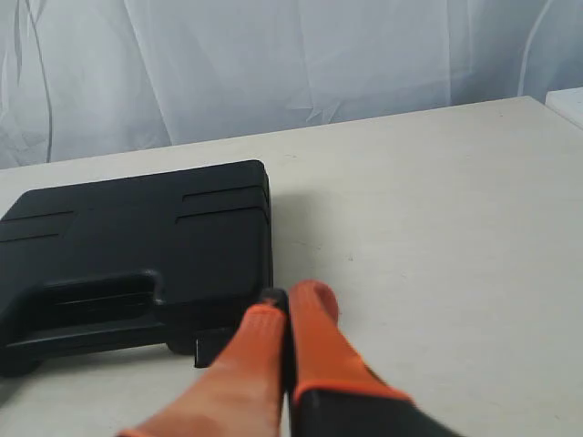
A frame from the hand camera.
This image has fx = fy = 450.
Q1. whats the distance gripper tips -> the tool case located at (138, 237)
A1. Distance is 30.4cm.

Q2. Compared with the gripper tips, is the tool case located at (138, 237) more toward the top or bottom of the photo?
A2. The tool case located at (138, 237) is closer to the top edge than the gripper tips.

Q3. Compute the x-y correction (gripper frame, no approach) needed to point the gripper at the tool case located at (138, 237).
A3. Shift 13.0cm to the left and 9.6cm down.

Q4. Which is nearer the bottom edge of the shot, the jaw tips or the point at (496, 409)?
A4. The point at (496, 409) is closer to the bottom edge than the jaw tips.

